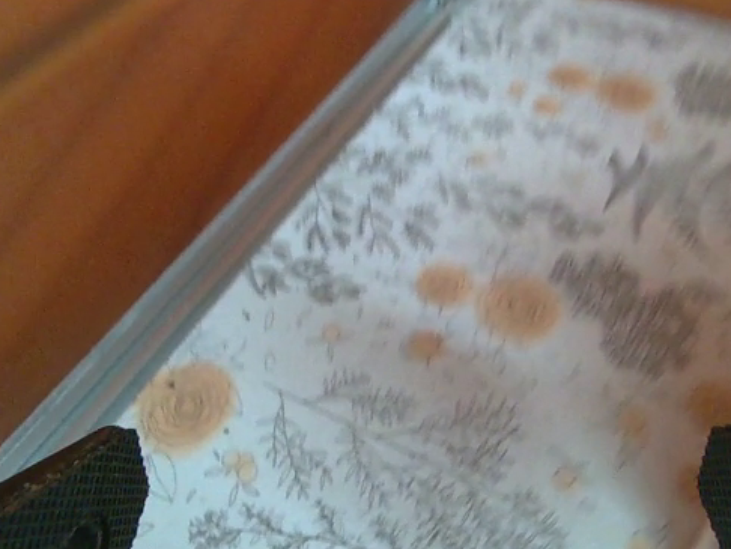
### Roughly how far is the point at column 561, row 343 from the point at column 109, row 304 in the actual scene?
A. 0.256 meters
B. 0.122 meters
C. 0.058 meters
A. 0.256 meters

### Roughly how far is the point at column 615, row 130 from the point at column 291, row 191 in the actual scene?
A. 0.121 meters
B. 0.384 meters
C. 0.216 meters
C. 0.216 meters

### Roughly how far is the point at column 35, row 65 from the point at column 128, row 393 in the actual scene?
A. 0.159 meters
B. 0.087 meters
A. 0.159 meters

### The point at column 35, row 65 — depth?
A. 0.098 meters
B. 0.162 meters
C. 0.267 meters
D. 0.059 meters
C. 0.267 meters

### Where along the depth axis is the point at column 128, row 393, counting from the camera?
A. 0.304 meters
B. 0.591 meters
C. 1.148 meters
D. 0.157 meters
A. 0.304 meters

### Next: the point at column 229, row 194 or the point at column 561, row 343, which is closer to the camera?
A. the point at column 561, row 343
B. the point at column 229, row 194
A. the point at column 561, row 343

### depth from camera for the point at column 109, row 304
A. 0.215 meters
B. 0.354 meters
B. 0.354 meters

